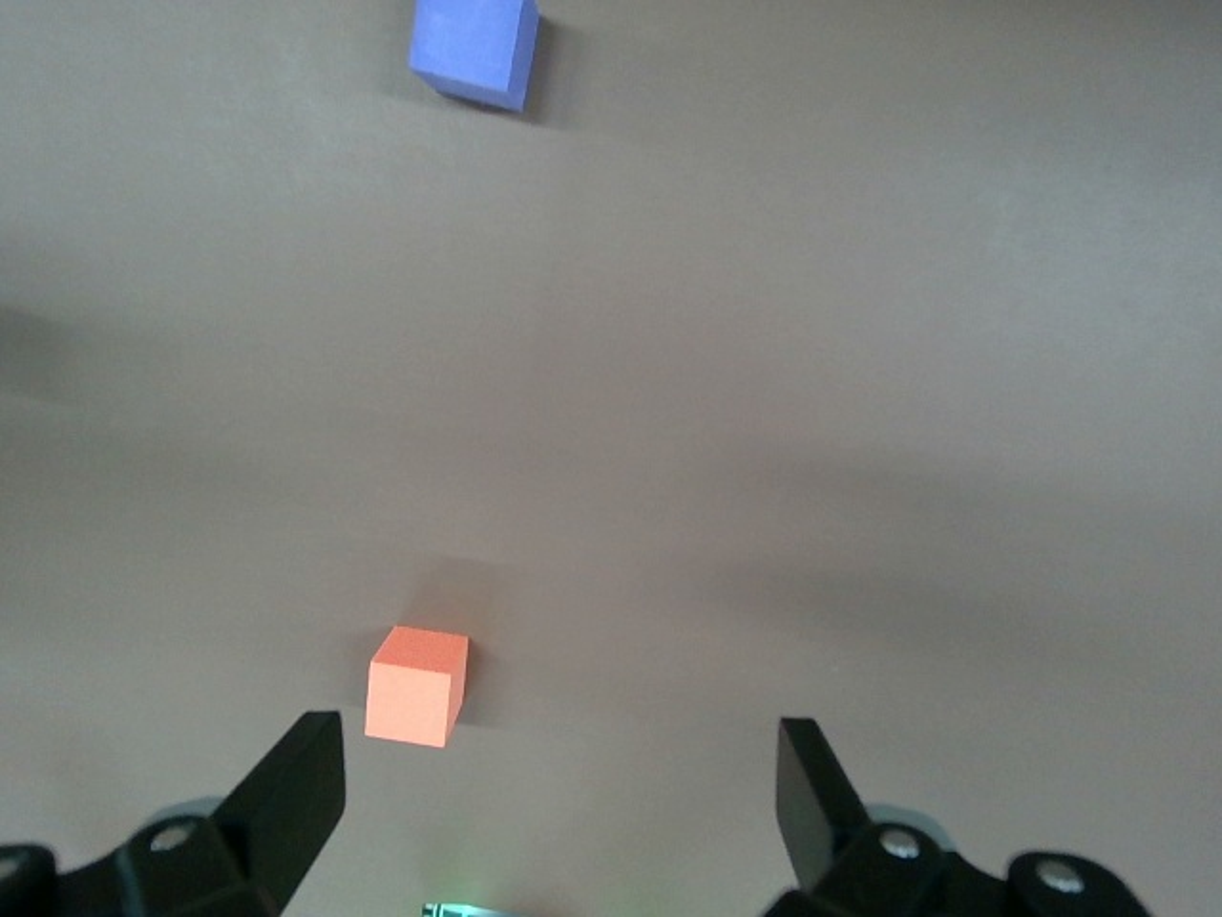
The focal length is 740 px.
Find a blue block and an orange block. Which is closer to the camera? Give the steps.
Blue block: pixel (472, 46), depth ≈ 42.6 cm
Orange block: pixel (417, 669), depth ≈ 53.6 cm
Comparison: 42.6 < 53.6
Closer to the camera: blue block
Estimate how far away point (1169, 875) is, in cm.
63.2
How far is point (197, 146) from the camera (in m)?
0.497
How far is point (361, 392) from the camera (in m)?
0.539
